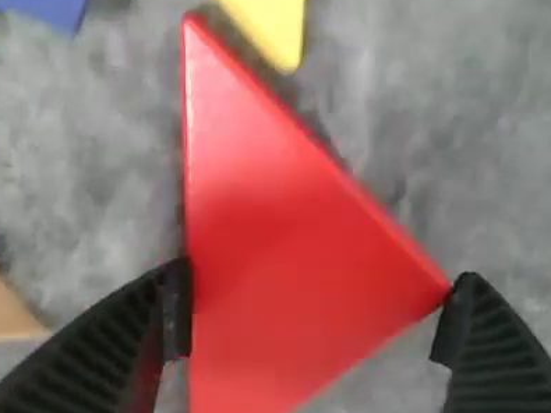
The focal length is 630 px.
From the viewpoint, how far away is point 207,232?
11.1 cm

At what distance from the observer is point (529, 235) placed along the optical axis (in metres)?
0.134

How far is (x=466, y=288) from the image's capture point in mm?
116

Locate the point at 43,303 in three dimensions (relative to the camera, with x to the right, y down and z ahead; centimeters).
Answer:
(-4.5, 1.9, 12.2)

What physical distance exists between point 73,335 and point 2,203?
0.108ft

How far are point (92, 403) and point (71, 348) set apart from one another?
0.033 feet

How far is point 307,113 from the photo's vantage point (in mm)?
116

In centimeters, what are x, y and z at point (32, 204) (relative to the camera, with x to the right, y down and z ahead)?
(-4.5, 0.0, 11.4)

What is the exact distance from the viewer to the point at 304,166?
10.7 centimetres

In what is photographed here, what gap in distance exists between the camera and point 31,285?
120 mm

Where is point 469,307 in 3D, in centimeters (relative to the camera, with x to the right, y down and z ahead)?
(3.3, 1.7, 11.2)

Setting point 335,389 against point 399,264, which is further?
point 335,389

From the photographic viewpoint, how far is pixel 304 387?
0.410 feet

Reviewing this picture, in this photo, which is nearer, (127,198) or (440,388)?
(127,198)

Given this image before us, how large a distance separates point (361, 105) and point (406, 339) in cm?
5.3

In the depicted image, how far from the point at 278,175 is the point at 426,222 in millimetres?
37

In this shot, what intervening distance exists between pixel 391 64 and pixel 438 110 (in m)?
0.013

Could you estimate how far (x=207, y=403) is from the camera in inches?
4.95

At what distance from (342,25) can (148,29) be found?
0.034 meters

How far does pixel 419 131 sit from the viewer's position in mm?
121

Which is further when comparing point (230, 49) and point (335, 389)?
point (335, 389)

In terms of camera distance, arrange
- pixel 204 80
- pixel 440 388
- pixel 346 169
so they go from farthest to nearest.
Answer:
pixel 440 388 → pixel 346 169 → pixel 204 80

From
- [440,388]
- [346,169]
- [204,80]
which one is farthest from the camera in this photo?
[440,388]
